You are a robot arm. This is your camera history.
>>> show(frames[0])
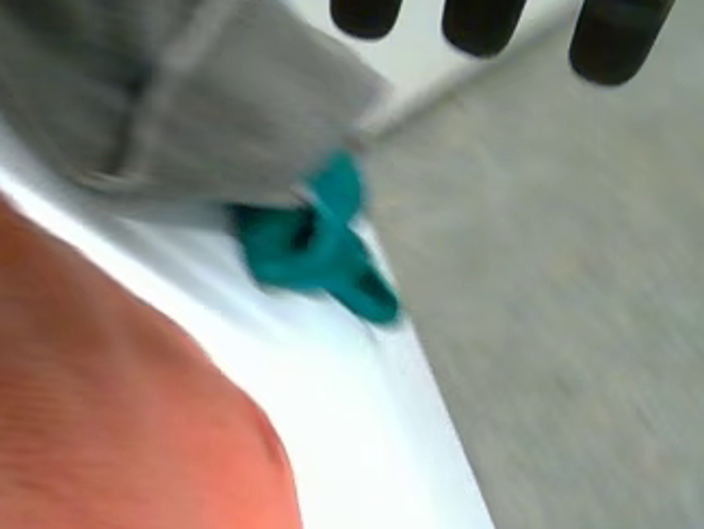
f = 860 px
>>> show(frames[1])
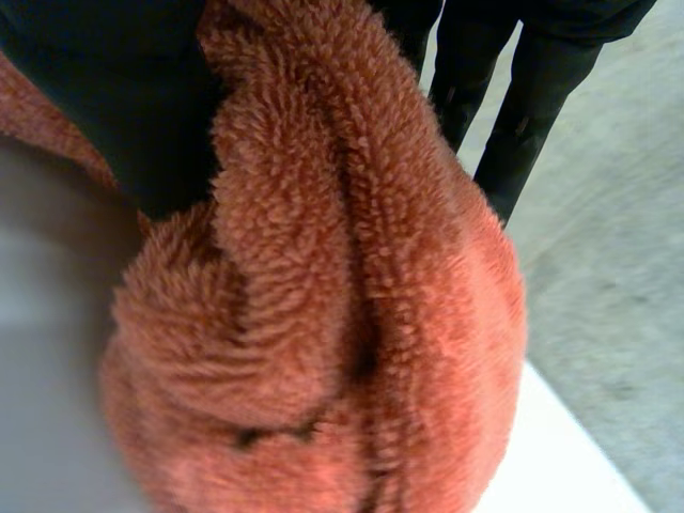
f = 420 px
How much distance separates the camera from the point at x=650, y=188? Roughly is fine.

563 mm.

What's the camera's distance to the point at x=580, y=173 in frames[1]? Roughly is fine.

610 mm.

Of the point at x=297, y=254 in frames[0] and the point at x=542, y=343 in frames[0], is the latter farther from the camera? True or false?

True.

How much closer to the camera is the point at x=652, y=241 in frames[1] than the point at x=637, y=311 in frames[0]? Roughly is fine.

200 mm.

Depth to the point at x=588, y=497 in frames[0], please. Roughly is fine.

702 mm.

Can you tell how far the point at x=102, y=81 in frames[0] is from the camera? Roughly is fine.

377 mm.

